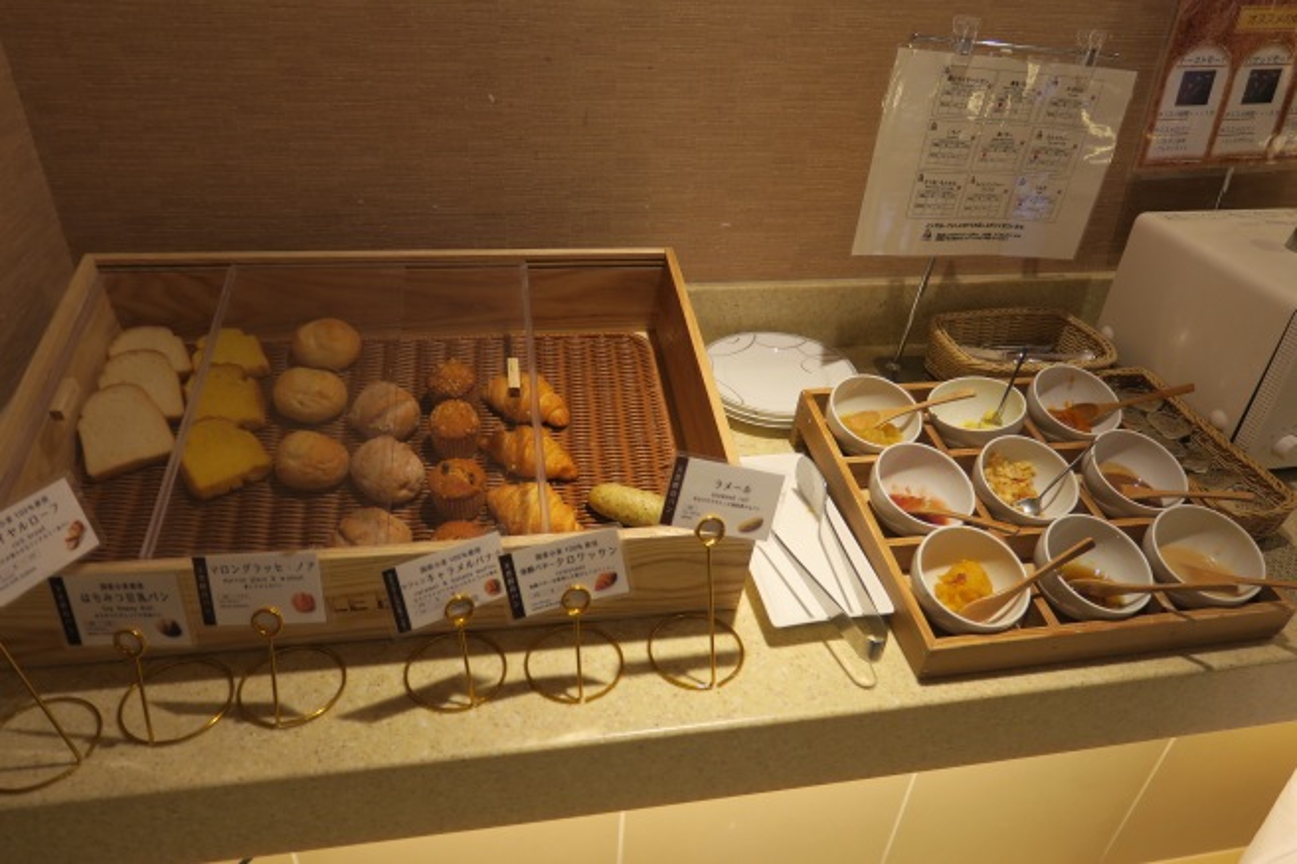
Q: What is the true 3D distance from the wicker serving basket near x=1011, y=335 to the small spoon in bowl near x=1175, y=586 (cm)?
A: 38.8 cm.
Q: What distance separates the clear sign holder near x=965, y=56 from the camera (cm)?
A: 96.8 cm.
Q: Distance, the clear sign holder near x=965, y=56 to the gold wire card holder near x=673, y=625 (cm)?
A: 53.8 cm.
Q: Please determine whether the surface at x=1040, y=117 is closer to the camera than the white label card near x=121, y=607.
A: No.
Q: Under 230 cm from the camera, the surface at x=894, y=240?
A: Yes.
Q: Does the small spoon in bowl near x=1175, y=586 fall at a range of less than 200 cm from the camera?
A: Yes.
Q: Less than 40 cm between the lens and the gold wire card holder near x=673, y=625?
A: No.
